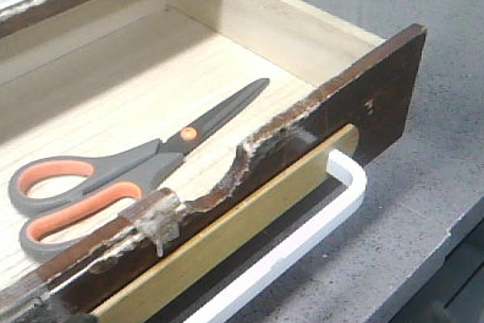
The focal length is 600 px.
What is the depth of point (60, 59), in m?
0.43
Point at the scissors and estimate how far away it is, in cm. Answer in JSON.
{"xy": [132, 173], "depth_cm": 34.0}
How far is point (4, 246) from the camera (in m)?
0.32
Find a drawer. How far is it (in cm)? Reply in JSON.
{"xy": [97, 66], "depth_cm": 42.4}
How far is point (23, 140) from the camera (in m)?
0.38
